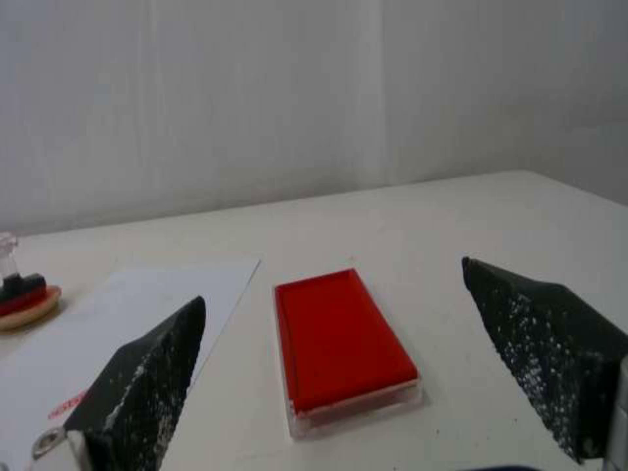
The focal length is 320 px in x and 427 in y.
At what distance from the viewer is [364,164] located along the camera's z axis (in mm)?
566

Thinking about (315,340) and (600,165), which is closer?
(315,340)

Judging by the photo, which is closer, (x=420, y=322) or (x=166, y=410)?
(x=166, y=410)

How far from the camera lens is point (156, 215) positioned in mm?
597

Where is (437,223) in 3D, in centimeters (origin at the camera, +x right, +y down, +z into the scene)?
(16.0, -1.6, 41.1)

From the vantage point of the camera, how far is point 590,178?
21.92 inches

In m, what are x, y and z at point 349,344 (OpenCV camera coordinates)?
(0.025, 0.057, 0.228)

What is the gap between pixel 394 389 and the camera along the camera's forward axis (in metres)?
0.194

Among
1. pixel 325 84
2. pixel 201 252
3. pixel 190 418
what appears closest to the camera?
pixel 190 418

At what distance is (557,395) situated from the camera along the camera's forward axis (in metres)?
0.078

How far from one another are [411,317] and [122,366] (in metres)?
0.225

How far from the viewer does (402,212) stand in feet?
1.501

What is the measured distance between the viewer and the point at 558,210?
392 mm

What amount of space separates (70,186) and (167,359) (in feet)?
2.152

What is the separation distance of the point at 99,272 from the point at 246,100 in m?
0.299

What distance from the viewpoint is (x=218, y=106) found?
547 mm

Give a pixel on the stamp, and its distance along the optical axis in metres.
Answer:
(16, 282), 0.323 metres

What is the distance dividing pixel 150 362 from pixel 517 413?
0.639 ft
